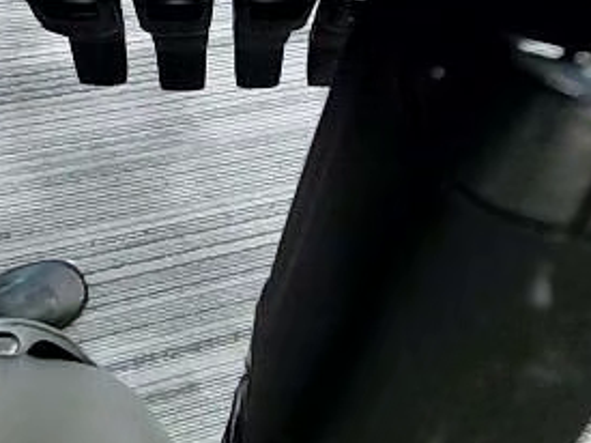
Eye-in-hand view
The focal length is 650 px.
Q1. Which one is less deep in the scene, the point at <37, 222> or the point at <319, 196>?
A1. The point at <319, 196>.

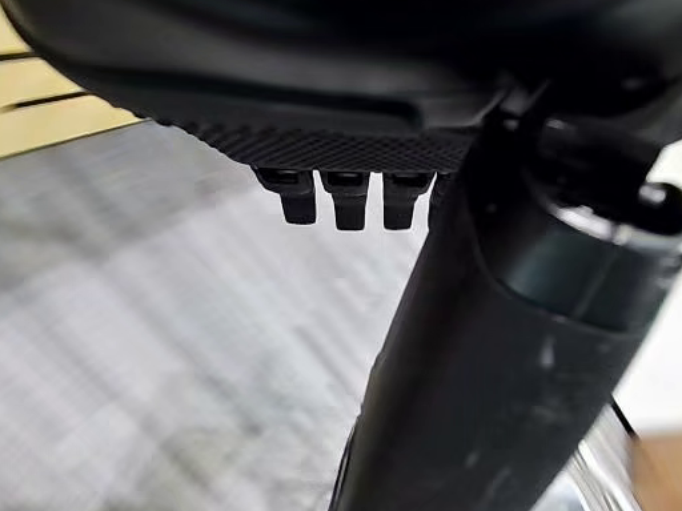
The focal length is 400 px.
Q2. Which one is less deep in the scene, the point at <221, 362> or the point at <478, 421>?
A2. The point at <478, 421>.

